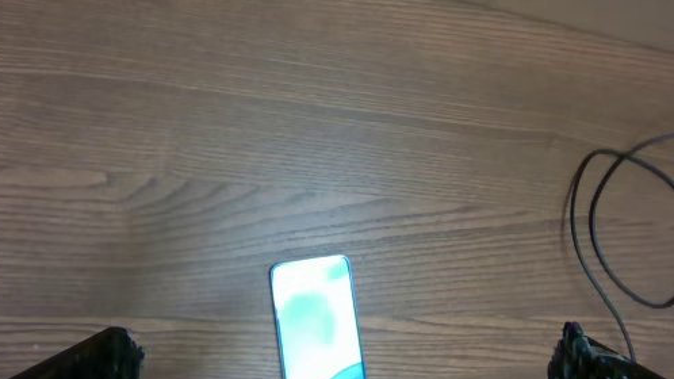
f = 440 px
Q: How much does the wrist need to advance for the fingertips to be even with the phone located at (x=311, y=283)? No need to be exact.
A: ~0.26 m
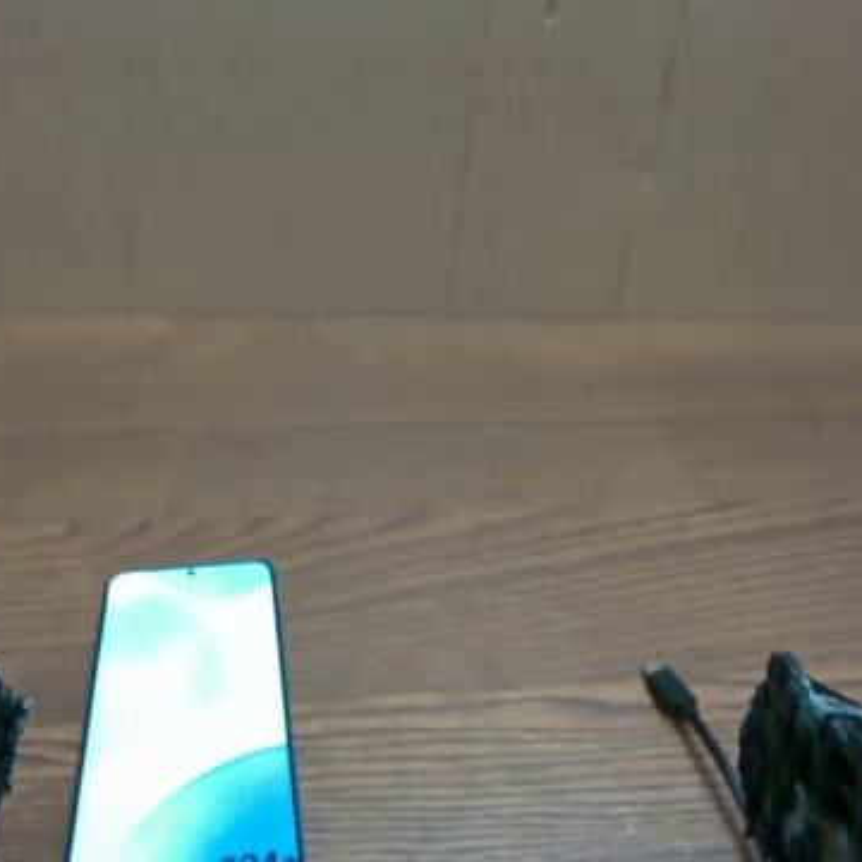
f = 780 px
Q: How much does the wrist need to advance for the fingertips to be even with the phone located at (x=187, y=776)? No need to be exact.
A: ~0.12 m
